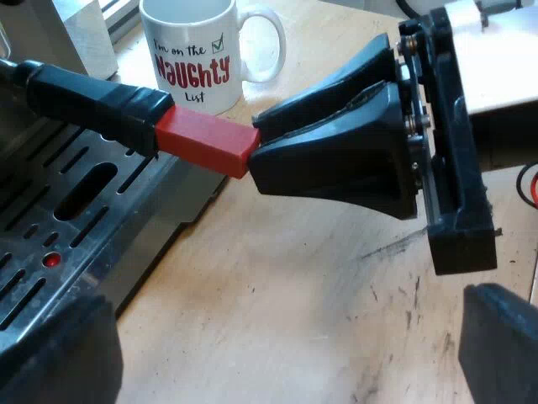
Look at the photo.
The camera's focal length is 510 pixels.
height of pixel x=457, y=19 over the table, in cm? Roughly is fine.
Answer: 21 cm
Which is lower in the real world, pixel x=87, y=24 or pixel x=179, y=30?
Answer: pixel x=87, y=24
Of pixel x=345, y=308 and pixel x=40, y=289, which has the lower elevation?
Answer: pixel x=345, y=308
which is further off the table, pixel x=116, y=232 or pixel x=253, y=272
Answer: pixel x=116, y=232
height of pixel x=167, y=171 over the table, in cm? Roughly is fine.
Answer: 6 cm
